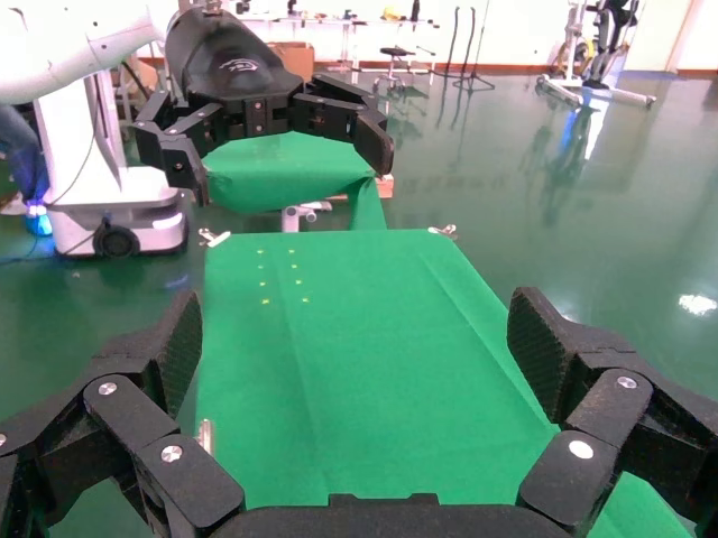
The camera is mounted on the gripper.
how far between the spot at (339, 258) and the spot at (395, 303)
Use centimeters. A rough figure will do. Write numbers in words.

Nineteen centimetres.

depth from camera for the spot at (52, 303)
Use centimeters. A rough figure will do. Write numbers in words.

One hundred sixty-seven centimetres.

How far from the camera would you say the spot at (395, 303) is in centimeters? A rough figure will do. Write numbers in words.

Ninety-three centimetres.

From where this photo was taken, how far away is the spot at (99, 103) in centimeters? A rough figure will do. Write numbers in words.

One hundred eighty-seven centimetres.

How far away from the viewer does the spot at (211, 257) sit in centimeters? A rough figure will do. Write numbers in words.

One hundred five centimetres.

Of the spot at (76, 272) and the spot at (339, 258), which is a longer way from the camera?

The spot at (76, 272).

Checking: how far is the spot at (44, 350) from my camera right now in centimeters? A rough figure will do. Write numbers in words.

One hundred forty-eight centimetres.

